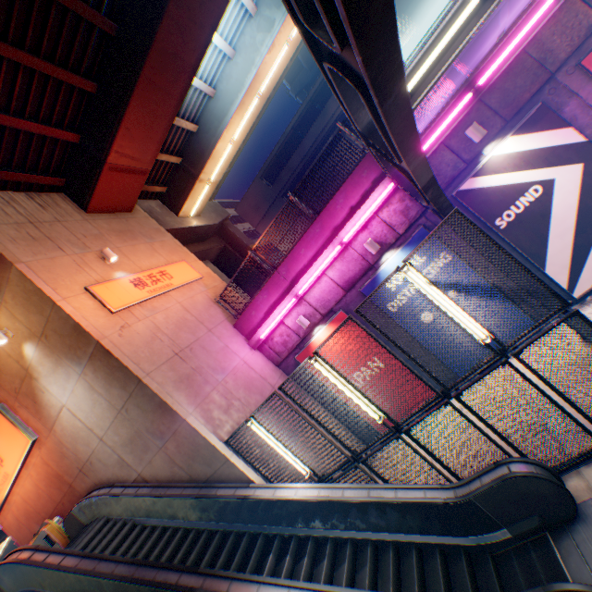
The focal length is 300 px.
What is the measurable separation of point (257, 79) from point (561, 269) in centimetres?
1379

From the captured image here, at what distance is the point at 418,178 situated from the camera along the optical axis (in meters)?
4.65

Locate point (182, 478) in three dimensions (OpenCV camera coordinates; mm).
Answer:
(-3146, 5073, 8219)

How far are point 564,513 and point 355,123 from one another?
7.05m

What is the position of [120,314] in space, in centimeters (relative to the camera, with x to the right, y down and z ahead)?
(-511, 53, 862)

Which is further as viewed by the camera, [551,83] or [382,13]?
[551,83]

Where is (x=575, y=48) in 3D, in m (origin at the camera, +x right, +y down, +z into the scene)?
(6.31, -5.58, 6.68)

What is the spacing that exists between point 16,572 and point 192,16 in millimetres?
15595

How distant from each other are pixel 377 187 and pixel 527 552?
8391mm

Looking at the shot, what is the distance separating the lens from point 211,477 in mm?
7875

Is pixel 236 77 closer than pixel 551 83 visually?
No

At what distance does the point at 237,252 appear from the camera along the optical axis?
68.5ft

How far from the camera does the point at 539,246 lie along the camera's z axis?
25.7 ft

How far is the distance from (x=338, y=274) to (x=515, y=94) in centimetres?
627

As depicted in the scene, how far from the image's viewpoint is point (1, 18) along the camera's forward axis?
23.4 feet

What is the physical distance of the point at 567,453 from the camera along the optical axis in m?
5.32

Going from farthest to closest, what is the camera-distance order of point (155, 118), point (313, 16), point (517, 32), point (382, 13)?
point (155, 118), point (517, 32), point (313, 16), point (382, 13)

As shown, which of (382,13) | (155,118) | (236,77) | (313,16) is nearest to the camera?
(382,13)

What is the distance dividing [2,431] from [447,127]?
16090 mm

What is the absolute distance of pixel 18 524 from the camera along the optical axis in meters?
12.0

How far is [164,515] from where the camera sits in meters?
8.09

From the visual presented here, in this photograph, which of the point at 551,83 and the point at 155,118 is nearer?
the point at 551,83

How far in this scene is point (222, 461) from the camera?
7.57 m
